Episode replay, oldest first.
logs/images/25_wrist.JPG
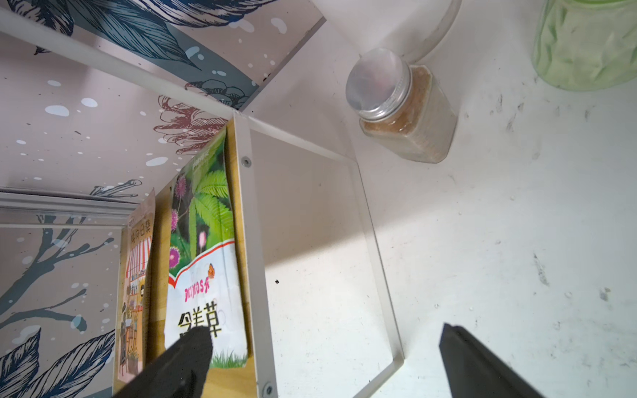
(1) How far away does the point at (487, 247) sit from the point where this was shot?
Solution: About 8.0 inches.
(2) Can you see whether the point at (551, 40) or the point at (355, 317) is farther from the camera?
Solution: The point at (355, 317), I'd say.
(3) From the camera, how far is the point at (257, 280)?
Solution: Roughly 5.8 inches from the viewpoint.
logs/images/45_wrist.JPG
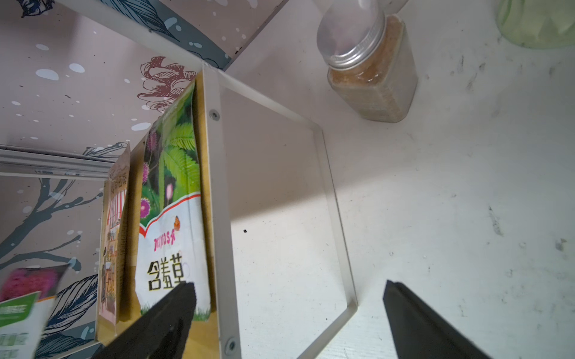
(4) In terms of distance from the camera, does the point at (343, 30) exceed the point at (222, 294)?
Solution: yes
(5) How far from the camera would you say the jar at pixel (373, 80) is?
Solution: It's roughly 5.7 inches from the lens.
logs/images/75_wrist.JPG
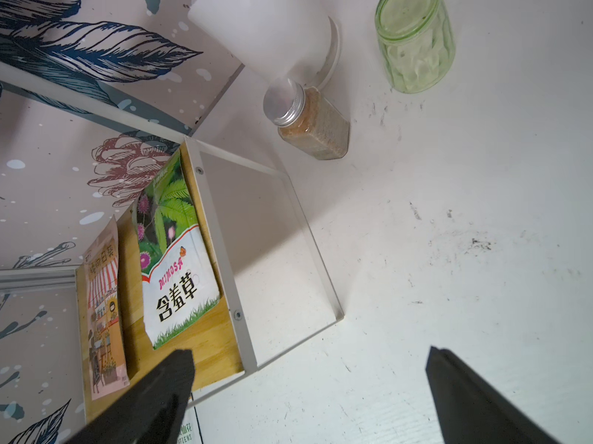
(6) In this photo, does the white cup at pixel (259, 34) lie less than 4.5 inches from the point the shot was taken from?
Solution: no
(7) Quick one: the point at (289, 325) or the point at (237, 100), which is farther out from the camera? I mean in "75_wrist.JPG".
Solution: The farther one is the point at (237, 100).
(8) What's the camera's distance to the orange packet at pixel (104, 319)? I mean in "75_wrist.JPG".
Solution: Looks like 12.0 inches.
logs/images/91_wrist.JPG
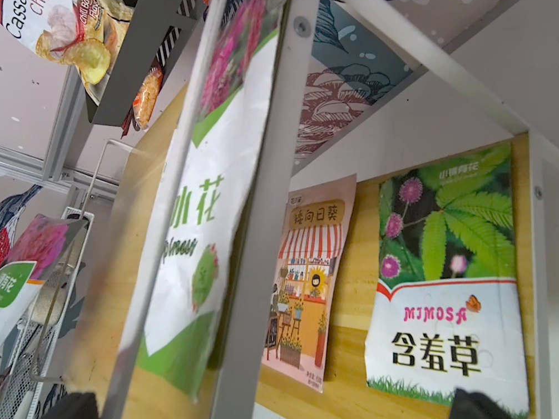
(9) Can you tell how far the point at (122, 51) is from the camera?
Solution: It's about 14.6 inches away.
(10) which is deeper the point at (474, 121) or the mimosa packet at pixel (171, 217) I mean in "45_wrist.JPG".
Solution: the point at (474, 121)
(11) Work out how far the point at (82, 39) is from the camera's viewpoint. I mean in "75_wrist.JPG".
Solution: I'd say 15.5 inches.
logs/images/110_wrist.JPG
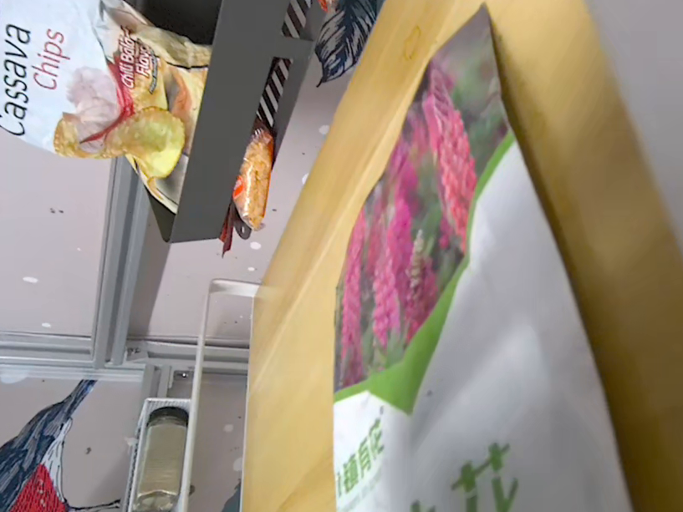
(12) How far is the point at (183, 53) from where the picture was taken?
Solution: Maybe 16.9 inches.
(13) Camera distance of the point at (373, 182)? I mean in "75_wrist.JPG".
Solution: 11.8 inches, roughly.
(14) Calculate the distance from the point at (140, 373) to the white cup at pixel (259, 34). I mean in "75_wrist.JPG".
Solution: Around 13.2 inches, point to point.
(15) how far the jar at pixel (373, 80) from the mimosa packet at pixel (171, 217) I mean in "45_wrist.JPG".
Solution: Somewhere around 6.5 inches.
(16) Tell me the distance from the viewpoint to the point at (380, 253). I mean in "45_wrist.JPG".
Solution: Around 8.2 inches.
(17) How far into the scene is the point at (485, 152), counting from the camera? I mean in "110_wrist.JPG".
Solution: Estimated at 4.0 inches.
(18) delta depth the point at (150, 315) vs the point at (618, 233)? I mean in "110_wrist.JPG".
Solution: About 31.5 inches.
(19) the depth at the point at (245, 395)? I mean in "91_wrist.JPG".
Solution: About 3.9 inches.
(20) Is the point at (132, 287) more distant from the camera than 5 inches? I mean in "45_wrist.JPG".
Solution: yes
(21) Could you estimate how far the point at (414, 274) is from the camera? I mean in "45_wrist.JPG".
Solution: Its depth is about 7.5 inches.
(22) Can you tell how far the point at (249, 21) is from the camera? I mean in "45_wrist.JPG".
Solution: Roughly 15.7 inches.
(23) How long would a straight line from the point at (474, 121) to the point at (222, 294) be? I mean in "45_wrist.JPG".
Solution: Close to 9.0 inches.
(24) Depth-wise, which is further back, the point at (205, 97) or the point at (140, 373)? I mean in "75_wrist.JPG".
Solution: That's the point at (205, 97).
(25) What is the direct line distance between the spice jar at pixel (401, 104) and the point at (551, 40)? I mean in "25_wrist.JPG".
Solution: Around 4.3 inches, point to point.
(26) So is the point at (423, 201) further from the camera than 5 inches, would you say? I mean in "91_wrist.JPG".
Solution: yes
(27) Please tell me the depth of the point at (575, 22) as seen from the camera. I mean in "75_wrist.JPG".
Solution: The depth is 8.1 inches.
